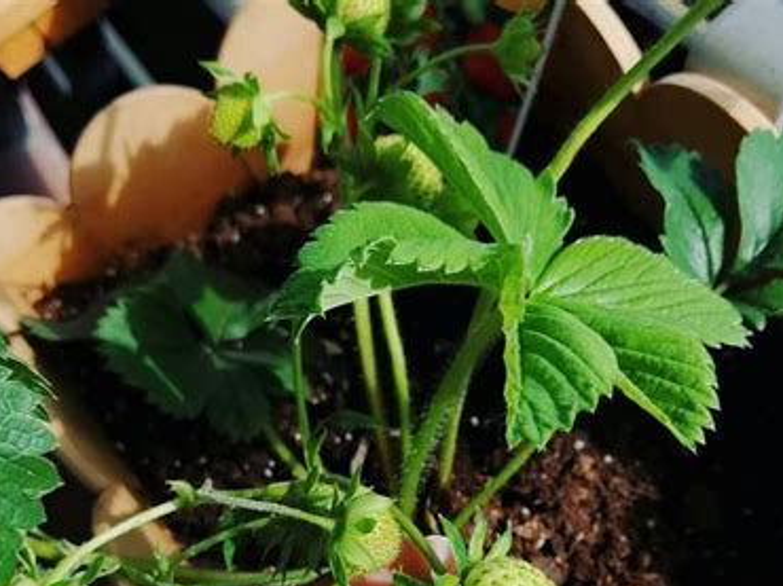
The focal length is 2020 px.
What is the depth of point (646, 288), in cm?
37.5
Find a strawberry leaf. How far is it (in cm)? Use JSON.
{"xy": [386, 259], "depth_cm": 35.1}
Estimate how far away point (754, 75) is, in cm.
46.1
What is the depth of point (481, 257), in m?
0.352
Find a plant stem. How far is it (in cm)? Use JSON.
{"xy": [447, 396], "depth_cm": 40.2}
